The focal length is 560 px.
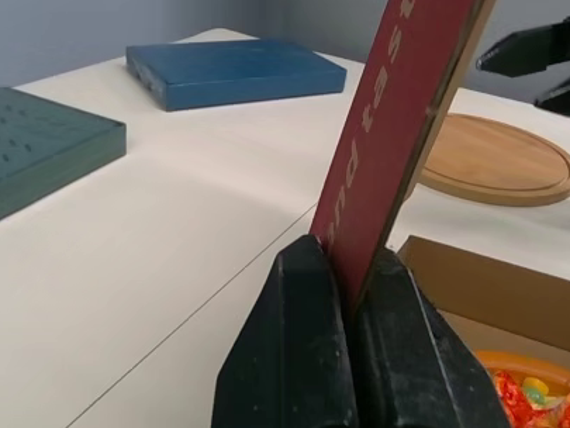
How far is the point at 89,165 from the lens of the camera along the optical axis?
0.473 meters

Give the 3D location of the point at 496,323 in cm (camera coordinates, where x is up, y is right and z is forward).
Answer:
(-6.7, 12.9, 34.1)

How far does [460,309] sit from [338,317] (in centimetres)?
30.1

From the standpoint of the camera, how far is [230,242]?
0.402m

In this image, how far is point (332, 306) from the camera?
69 millimetres

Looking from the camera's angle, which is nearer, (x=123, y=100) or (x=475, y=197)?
(x=475, y=197)

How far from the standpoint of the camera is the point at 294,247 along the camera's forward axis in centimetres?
8.3

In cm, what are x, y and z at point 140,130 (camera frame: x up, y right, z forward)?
(8.5, -14.6, 55.8)

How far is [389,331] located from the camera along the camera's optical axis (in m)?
0.066

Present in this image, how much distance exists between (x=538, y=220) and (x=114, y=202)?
0.350 m

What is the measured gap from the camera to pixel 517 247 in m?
0.428

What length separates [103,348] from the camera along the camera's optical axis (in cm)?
30.6

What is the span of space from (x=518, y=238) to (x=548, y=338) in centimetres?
12.3

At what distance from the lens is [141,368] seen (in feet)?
0.974

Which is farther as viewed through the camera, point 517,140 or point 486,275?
point 517,140

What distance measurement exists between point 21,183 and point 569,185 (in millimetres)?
467

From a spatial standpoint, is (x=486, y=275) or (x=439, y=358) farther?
(x=486, y=275)
